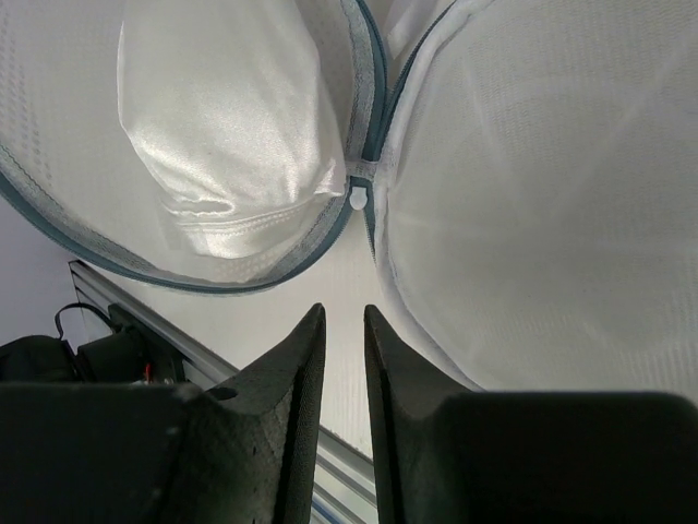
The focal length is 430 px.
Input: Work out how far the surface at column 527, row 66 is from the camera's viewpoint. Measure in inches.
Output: 5.3 inches.
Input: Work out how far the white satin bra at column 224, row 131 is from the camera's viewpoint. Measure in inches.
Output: 5.4 inches.
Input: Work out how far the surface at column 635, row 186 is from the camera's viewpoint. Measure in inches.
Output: 4.8 inches.
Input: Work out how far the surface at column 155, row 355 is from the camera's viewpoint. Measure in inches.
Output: 18.4 inches.
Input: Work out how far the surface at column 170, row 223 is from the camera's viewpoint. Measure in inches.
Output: 6.1 inches.
